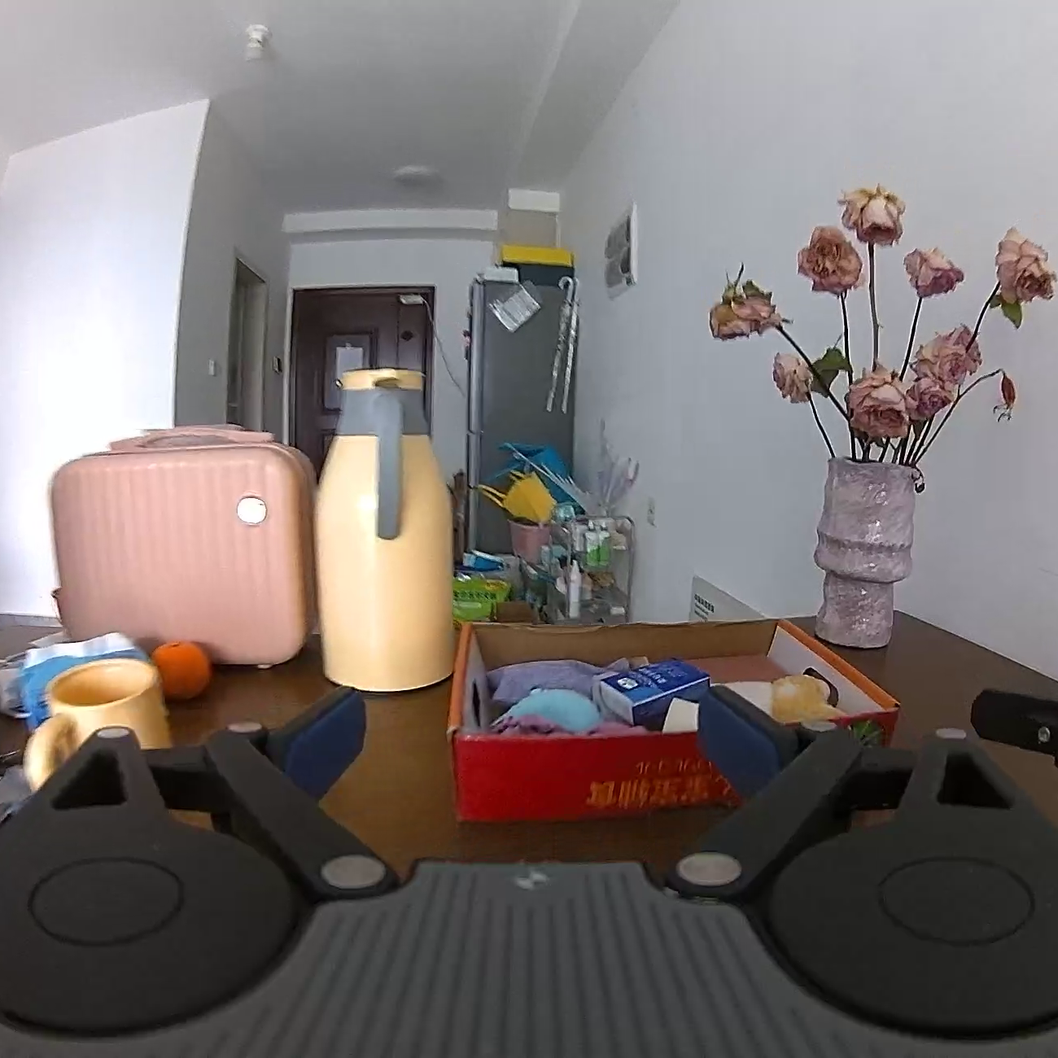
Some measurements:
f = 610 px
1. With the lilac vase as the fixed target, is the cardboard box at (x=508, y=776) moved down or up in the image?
up
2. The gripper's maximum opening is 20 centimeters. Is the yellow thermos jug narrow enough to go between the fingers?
yes
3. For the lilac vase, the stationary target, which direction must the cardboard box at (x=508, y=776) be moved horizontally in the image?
right
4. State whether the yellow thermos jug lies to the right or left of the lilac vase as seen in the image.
left
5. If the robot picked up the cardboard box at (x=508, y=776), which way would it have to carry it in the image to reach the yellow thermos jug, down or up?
up
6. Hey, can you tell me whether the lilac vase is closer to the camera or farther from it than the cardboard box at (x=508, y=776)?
farther
